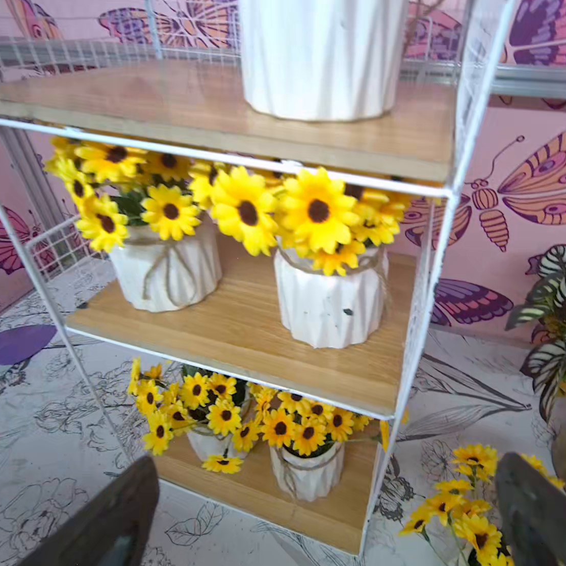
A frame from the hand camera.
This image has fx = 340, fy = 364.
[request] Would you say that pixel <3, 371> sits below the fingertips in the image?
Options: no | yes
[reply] no
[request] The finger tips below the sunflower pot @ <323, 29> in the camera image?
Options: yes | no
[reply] yes
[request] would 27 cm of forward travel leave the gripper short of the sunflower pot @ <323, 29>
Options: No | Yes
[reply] No
